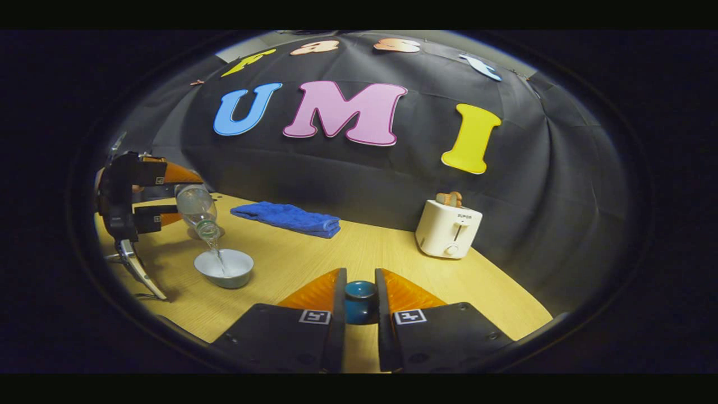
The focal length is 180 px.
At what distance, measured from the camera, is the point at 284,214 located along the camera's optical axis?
0.59 m

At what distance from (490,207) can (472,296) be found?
47.7 centimetres

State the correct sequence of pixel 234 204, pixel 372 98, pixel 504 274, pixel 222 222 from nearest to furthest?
pixel 504 274, pixel 222 222, pixel 372 98, pixel 234 204

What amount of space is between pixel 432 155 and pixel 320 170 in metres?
0.41

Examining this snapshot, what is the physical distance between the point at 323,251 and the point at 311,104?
60.1cm

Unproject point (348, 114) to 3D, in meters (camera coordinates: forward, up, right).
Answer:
(0.563, 0.375, -0.044)

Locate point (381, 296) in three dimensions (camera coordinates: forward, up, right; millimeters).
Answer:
(96, -62, 12)

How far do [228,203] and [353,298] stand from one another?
2.484 feet

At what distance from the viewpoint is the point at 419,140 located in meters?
0.56

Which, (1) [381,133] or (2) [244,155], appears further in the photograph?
(2) [244,155]

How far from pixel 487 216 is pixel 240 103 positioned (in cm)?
124.2

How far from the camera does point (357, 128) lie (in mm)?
573

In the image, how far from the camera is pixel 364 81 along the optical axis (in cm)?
53.7

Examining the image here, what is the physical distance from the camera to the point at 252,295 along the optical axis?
0.19 meters

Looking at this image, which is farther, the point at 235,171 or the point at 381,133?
the point at 235,171

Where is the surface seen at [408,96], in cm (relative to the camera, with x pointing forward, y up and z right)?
(52.6, 46.5, 17.6)

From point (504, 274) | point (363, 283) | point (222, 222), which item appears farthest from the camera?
point (222, 222)

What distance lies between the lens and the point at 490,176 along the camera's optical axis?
0.54 m

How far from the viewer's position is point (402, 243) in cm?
53.7

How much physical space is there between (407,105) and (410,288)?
65.6 centimetres

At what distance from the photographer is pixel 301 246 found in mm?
405

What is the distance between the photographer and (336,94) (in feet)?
1.81

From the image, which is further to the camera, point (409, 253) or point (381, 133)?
point (381, 133)
